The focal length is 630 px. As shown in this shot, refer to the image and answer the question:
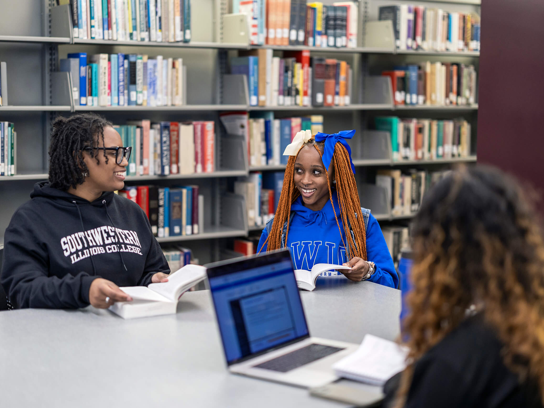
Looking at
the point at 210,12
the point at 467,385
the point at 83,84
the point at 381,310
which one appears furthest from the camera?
the point at 210,12

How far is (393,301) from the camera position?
6.22ft

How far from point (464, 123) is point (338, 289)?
3116 mm

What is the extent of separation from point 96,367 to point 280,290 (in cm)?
43

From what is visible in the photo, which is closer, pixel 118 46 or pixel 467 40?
pixel 118 46

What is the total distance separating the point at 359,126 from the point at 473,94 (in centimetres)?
93

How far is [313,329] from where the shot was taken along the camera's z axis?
1625 mm

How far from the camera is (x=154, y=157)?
11.8 feet

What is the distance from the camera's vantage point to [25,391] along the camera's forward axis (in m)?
1.24

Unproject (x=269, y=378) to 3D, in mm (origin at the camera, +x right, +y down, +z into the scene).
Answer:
(-5, 354, 1278)

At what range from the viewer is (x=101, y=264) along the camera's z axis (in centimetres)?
198

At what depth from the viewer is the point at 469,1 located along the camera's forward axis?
4978 millimetres

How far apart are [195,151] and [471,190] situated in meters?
2.91

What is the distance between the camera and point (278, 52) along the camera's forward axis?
166 inches

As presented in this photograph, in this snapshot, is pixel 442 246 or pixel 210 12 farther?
pixel 210 12

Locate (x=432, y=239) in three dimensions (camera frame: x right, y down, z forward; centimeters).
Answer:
(25, 5, 98)

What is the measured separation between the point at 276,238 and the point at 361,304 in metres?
0.53

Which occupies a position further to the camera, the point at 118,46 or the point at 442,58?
the point at 442,58

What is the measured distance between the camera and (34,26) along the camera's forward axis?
3539mm

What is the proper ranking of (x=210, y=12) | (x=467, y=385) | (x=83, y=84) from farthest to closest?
(x=210, y=12) → (x=83, y=84) → (x=467, y=385)

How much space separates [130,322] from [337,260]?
0.83 meters

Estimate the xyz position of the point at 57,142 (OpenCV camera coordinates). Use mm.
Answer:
(-715, -206, 2092)

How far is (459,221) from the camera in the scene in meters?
0.94
